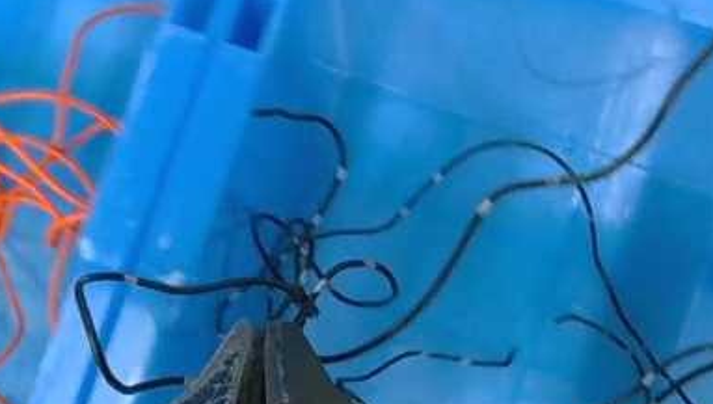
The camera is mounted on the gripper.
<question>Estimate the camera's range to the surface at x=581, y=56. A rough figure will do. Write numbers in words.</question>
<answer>One hundred eighty-three millimetres</answer>
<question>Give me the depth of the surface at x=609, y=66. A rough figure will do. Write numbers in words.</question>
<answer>One hundred eighty-three millimetres</answer>
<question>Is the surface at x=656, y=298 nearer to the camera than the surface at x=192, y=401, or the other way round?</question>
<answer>The surface at x=192, y=401</answer>
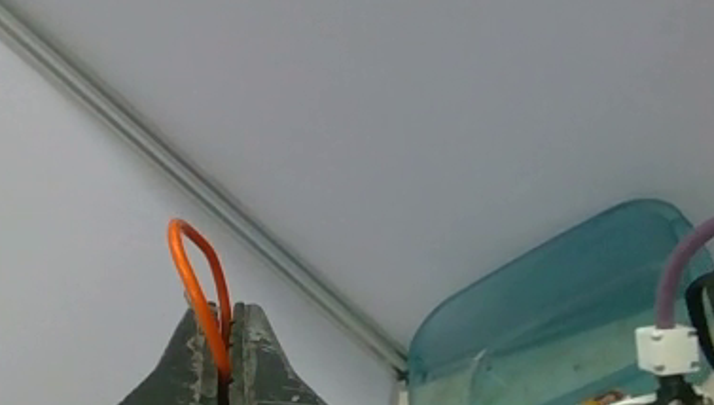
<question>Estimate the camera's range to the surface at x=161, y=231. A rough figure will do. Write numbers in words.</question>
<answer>One thousand ten millimetres</answer>
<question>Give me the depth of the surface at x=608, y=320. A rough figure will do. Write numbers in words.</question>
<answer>One thousand seven millimetres</answer>
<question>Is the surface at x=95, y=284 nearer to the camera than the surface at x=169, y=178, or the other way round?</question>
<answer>The surface at x=95, y=284</answer>
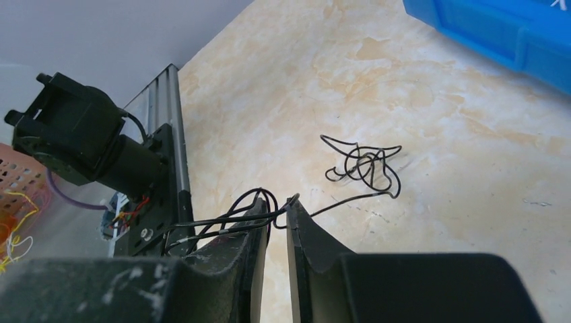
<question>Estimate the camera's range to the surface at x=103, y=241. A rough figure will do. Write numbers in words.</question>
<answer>Three hundred seventy-nine millimetres</answer>
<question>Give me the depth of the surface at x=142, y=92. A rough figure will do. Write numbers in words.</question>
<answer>Six hundred four millimetres</answer>
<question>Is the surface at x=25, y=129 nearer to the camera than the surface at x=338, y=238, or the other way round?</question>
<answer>The surface at x=338, y=238</answer>
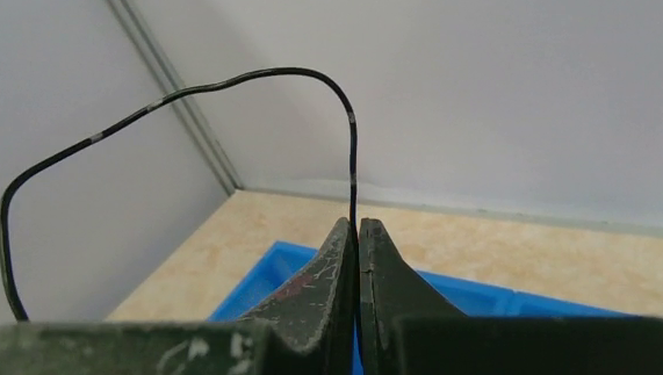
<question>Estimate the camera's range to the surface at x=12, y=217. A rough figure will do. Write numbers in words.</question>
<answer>Seven hundred eighty-two millimetres</answer>
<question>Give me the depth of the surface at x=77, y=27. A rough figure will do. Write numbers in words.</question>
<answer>Eight hundred twenty-three millimetres</answer>
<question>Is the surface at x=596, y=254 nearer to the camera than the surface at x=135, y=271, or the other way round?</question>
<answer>The surface at x=596, y=254</answer>
